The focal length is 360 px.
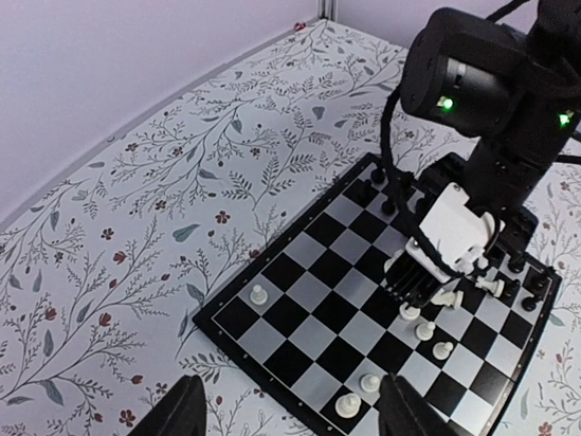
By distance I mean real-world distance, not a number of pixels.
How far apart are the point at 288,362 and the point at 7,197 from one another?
0.448 meters

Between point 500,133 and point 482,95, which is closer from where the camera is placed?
point 482,95

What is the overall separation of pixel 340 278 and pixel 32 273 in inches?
14.20

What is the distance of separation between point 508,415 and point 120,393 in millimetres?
366

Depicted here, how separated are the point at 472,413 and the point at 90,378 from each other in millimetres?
356

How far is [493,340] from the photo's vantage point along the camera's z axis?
29.2 cm

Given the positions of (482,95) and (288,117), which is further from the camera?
(288,117)

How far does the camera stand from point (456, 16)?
0.163 meters

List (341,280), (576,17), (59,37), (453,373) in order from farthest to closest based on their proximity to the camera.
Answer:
(59,37) > (341,280) > (453,373) > (576,17)

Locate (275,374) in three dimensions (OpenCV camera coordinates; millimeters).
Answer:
(-12, 132, 286)

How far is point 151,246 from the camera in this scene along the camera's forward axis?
0.380 m

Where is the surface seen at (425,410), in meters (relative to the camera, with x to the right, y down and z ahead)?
(0.031, 0.045, 0.072)

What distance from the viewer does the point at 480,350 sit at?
0.943ft

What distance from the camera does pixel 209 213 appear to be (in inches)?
15.93

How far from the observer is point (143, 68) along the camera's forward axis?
1.612 feet

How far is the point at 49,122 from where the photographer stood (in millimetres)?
412

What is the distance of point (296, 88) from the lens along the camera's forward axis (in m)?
0.538

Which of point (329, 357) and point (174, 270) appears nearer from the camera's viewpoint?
point (329, 357)

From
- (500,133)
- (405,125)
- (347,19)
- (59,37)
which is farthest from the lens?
(347,19)

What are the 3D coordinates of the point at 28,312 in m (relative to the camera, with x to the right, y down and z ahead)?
(-0.301, 0.110, 0.330)

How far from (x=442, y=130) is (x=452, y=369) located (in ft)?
1.108

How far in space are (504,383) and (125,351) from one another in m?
0.359

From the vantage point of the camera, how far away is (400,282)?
8.67 inches
